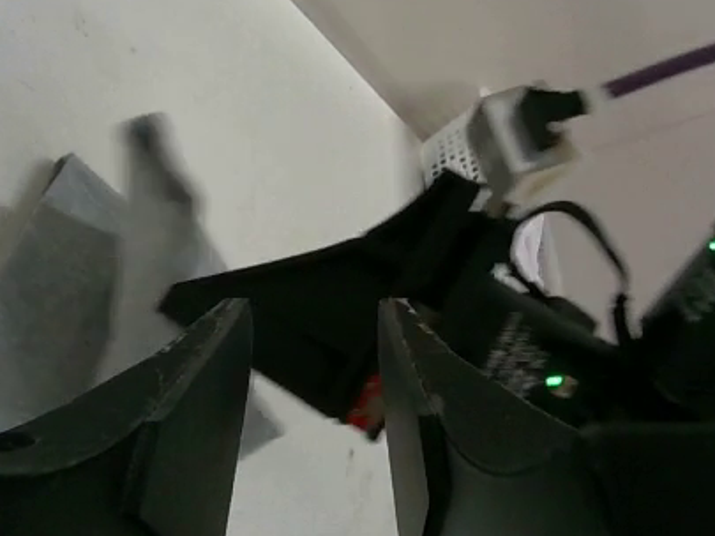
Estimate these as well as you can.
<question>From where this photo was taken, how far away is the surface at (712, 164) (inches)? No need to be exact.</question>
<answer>36 in</answer>
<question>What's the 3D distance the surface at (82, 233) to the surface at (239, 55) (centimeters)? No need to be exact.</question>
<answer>25 cm</answer>
